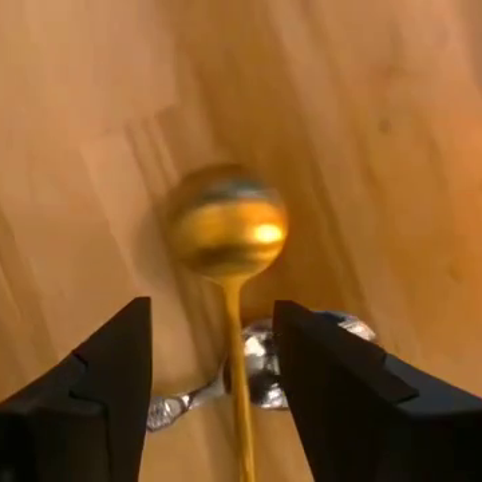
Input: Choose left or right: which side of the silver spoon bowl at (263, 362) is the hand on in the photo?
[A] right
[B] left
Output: [B] left
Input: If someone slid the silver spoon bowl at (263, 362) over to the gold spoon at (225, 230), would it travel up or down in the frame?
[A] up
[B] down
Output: [A] up
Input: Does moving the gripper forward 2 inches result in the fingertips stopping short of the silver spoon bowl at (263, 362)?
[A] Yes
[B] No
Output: [B] No
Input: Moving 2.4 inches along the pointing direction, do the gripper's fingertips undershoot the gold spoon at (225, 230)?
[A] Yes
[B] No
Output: [B] No
